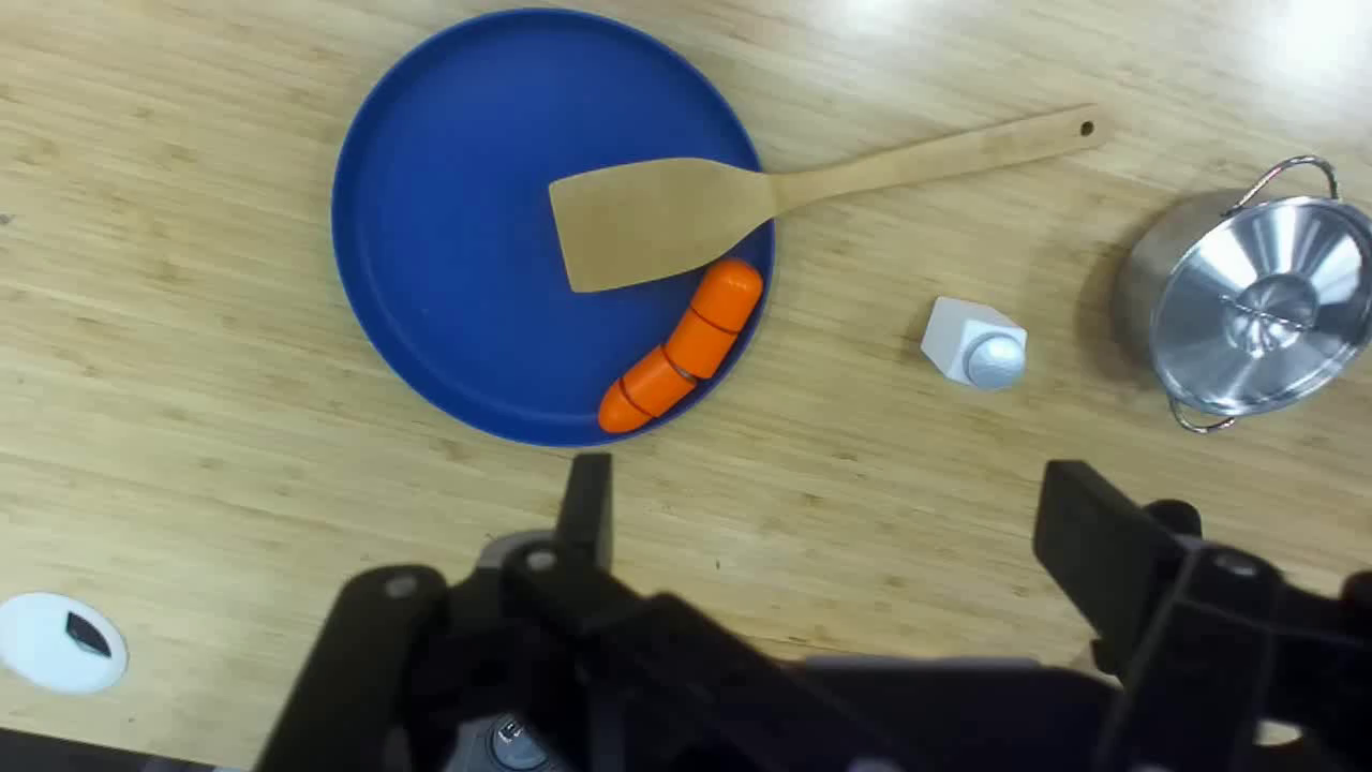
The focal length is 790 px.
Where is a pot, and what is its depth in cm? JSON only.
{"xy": [1242, 305], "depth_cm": 41.2}
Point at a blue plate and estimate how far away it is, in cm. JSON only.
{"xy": [460, 248], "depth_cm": 45.7}
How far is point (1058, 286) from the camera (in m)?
0.471
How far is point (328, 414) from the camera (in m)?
0.506
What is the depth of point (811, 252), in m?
0.461
